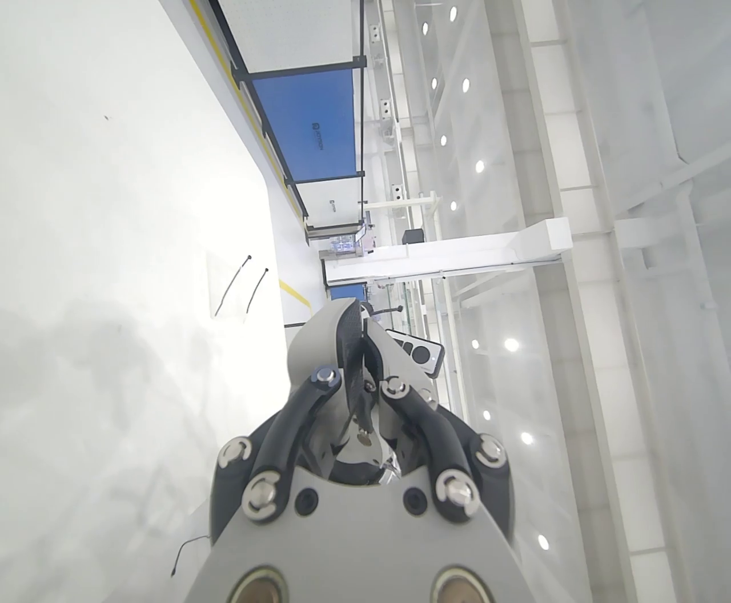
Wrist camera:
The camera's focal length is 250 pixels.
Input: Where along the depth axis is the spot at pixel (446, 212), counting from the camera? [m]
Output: That's 4.547 m.
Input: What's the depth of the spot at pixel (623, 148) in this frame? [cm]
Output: Maybe 278.1 cm.
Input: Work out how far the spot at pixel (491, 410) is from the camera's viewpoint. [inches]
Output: Depth: 166.4 in.
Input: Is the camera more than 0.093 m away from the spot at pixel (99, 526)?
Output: Yes.
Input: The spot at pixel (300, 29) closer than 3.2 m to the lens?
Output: Yes.
